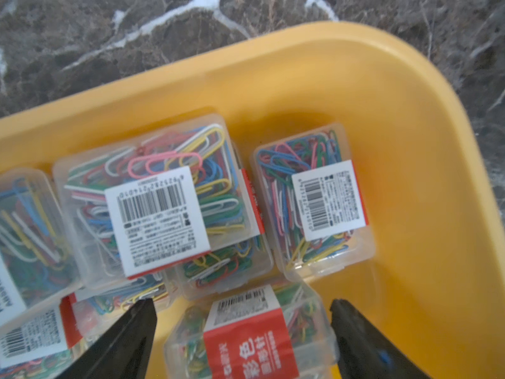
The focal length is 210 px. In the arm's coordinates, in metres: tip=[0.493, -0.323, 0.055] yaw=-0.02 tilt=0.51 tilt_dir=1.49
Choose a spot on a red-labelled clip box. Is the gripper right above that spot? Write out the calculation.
Red-labelled clip box: pixel (252, 337)
Going straight down, the gripper lands at: (241, 309)
Gap right in the image ≈ 0.003 m
Gap up in the image ≈ 0.004 m
Image right, in the arm's axes = (cos(yaw), sin(yaw)) = (cos(-0.02), sin(-0.02)) = (1.000, -0.020)
Image up, in the arm's axes = (-sin(yaw), cos(yaw)) = (0.020, 1.000)
Move = gap right · image right + gap up · image up = 0.003 · (1.000, -0.020) + 0.004 · (0.020, 1.000) = (0.003, 0.004) m
Target = tip + move = (0.493, -0.323) + (0.003, 0.004) = (0.496, -0.319) m
Distance to move = √(0.003² + 0.004²) = 0.005 m
Lined up (within 0.02 m)? 0.005 < 0.02, so yes
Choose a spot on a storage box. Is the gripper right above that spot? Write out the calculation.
Storage box: pixel (433, 197)
Going straight down, the gripper lands at: (241, 309)
Gap right in the image ≈ 0.077 m
Gap up in the image ≈ 0.047 m
Image right, in the arm's axes = (cos(yaw), sin(yaw)) = (cos(-0.02), sin(-0.02)) = (1.000, -0.020)
Image up, in the arm's axes = (-sin(yaw), cos(yaw)) = (0.020, 1.000)
Move = gap right · image right + gap up · image up = 0.077 · (1.000, -0.020) + 0.047 · (0.020, 1.000) = (0.078, 0.045) m
Target = tip + move = (0.493, -0.323) + (0.078, 0.045) = (0.571, -0.278) m
Distance to move = √(0.078² + 0.045²) = 0.090 m
Lined up (within 0.02 m)? 0.090 ≥ 0.02, so no
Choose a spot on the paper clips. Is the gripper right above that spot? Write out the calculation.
Paper clips: pixel (164, 210)
Going straight down, the gripper lands at: (241, 309)
Gap right in the image ≈ -0.029 m
Gap up in the image ≈ 0.042 m
Image right, in the arm's axes = (cos(yaw), sin(yaw)) = (cos(-0.02), sin(-0.02)) = (1.000, -0.020)
Image up, in the arm's axes = (-sin(yaw), cos(yaw)) = (0.020, 1.000)
Move = gap right · image right + gap up · image up = -0.029 · (1.000, -0.020) + 0.042 · (0.020, 1.000) = (-0.028, 0.043) m
Target = tip + move = (0.493, -0.323) + (-0.028, 0.043) = (0.465, -0.280) m
Distance to move = √((-0.028)² + 0.043²) = 0.051 m
Lined up (within 0.02 m)? 0.051 ≥ 0.02, so no
